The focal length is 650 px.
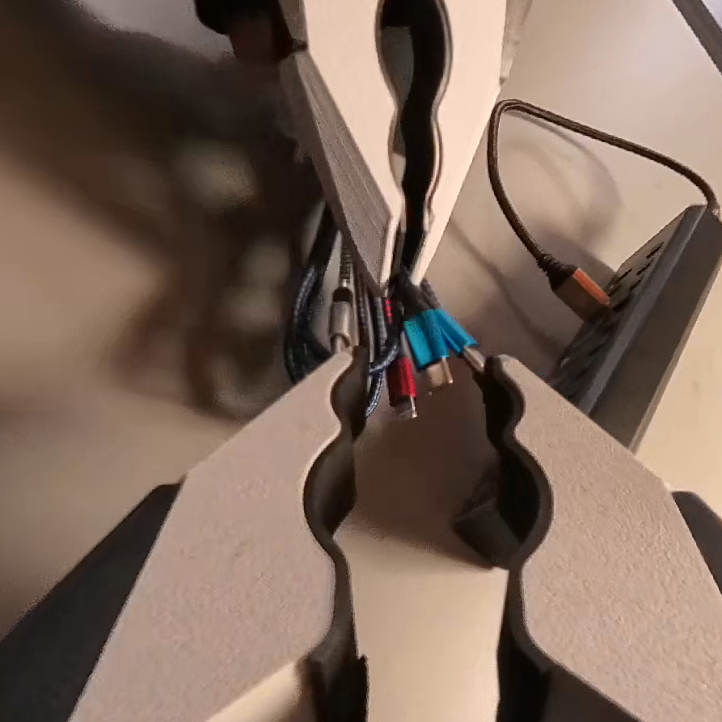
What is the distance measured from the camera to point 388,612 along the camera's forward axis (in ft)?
0.591

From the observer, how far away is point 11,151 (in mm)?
213

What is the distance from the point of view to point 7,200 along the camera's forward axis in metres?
0.204

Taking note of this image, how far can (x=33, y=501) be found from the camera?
0.165 m

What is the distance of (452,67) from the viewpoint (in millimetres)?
183

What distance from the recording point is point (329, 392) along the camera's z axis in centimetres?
11.9

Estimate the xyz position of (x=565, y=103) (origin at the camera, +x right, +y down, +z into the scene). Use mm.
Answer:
(114, -136, 354)

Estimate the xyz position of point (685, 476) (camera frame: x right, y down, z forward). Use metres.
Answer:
(0.135, 0.049, 0.250)

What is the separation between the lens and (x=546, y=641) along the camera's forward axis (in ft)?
0.224

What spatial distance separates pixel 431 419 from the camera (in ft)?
0.719

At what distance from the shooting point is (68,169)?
21.8cm

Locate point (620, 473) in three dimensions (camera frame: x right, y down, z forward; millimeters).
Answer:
(41, 18, 95)
